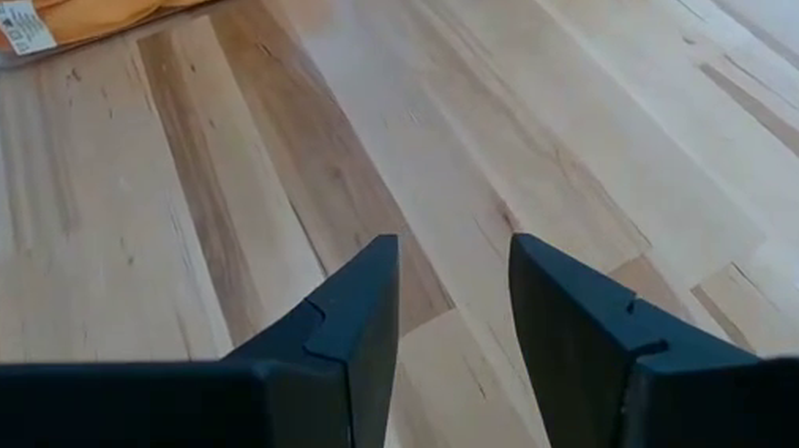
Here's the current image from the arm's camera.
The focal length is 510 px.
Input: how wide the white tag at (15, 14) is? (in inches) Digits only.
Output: 0.8
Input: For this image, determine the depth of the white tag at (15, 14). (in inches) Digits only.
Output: 10.8
